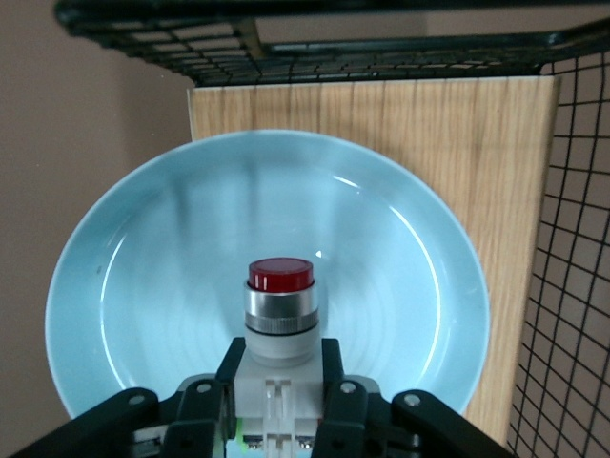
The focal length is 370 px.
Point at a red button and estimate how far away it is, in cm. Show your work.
Location: (272, 274)
Endpoints: (249, 275), (312, 275)
Size in the image = 312 - 249 = 63 px
Actual size: about 2.3 cm
Distance = focal length * actual size / size in the image = 370 * 2.3 / 63 = 13.5 cm
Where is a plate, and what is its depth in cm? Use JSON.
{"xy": [145, 312], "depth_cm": 17.1}
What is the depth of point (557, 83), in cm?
15.4
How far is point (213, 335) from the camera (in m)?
0.179
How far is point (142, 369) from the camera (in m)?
0.176
